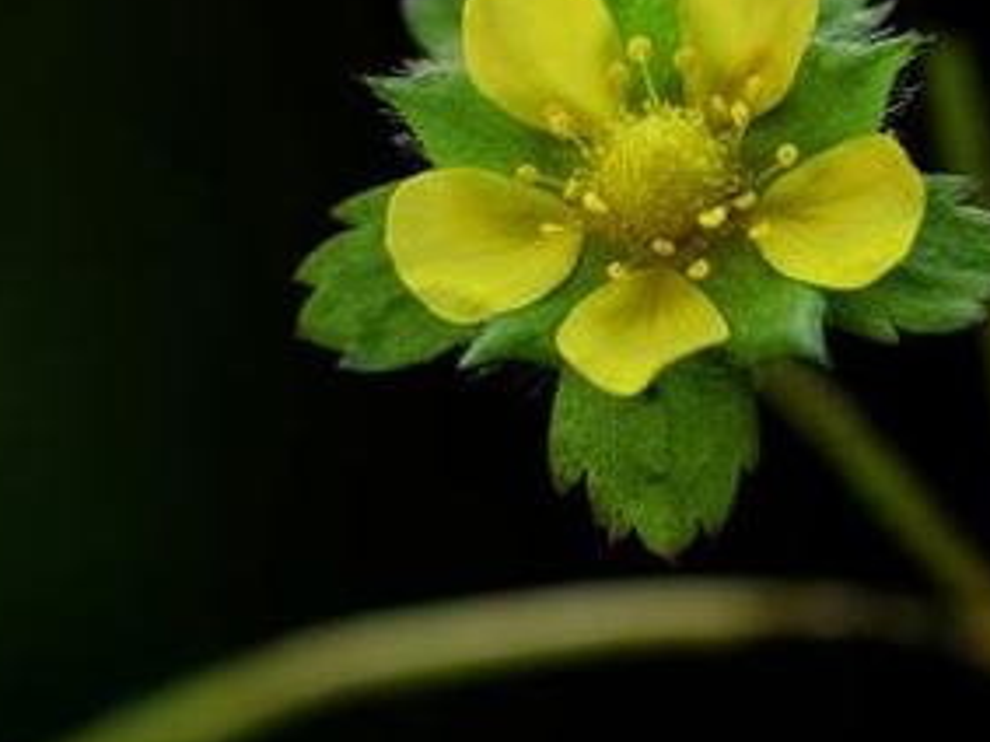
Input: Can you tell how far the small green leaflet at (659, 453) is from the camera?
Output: About 15.5 centimetres
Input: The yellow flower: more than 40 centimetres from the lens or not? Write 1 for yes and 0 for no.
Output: 0
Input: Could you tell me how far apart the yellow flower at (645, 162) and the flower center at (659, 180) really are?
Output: About 0.1 centimetres
